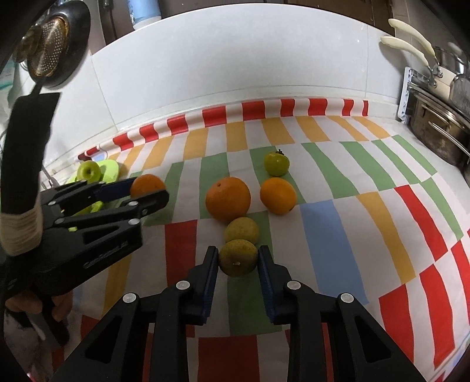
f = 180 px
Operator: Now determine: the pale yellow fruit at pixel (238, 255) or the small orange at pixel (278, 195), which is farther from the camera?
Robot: The small orange
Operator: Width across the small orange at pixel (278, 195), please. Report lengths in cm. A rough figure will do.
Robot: 3 cm
